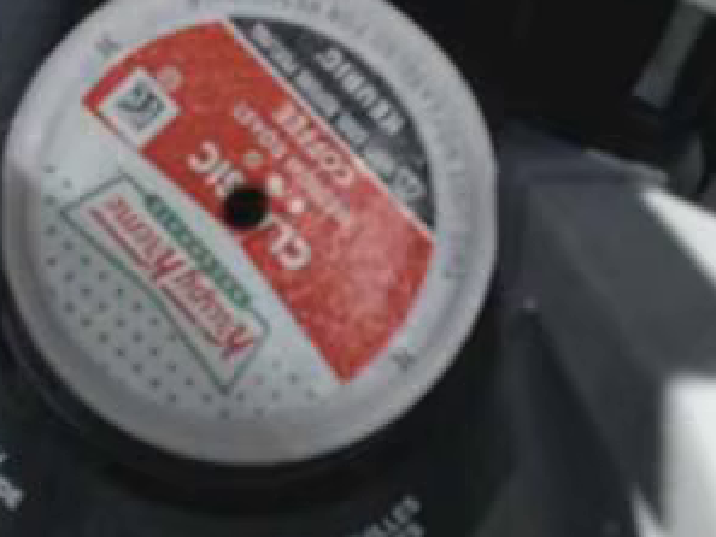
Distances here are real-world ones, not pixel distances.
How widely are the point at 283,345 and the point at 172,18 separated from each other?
2.7 centimetres

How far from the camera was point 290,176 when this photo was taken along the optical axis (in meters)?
0.118

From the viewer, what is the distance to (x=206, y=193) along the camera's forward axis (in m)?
0.117

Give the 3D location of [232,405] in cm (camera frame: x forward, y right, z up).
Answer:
(11.8, -1.0, -1.0)

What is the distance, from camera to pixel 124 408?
0.118m

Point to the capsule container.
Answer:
(186,528)

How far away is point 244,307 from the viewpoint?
0.385ft

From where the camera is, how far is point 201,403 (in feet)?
0.386

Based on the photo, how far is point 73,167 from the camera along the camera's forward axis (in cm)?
11.7

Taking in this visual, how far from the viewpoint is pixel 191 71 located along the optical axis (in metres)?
0.117

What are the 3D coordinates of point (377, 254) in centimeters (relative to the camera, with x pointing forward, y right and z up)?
(11.8, 0.1, 0.1)

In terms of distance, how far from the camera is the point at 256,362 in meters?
0.118
